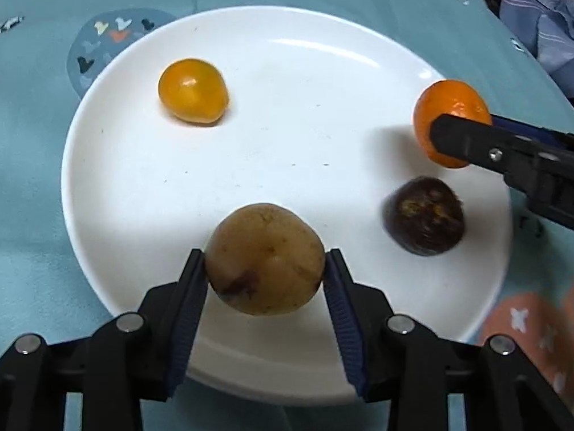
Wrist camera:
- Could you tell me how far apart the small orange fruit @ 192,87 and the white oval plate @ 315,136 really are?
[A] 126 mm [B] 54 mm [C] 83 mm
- C
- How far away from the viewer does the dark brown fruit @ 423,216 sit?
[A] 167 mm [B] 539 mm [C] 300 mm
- A
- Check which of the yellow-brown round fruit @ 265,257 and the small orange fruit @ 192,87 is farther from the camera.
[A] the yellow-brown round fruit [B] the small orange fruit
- B
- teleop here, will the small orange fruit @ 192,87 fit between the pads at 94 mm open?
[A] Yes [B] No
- A
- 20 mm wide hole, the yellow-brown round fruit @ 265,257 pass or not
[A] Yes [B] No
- B
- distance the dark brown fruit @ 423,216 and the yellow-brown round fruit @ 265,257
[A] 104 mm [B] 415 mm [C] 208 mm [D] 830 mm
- A
